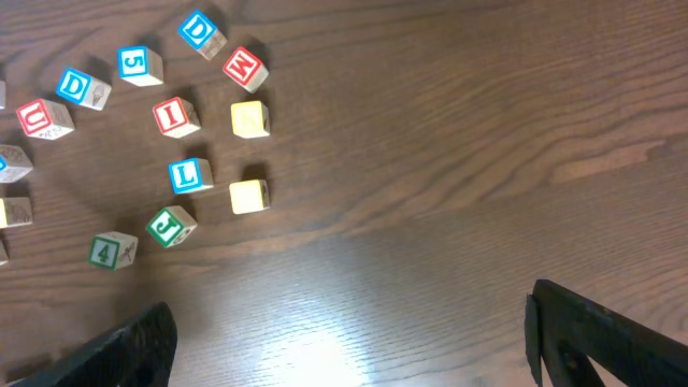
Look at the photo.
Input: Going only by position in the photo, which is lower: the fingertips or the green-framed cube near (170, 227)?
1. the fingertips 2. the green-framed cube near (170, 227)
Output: 1
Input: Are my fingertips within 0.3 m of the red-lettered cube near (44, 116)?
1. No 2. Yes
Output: 1
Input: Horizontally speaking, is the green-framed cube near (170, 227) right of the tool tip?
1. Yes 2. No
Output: 2
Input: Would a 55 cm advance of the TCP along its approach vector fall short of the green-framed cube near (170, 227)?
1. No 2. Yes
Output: 1
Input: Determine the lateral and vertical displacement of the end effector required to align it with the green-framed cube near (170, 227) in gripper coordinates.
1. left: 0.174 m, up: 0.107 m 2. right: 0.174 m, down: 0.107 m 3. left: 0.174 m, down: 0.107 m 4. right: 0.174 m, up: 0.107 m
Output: 3
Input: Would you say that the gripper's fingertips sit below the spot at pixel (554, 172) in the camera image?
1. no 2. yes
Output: 2
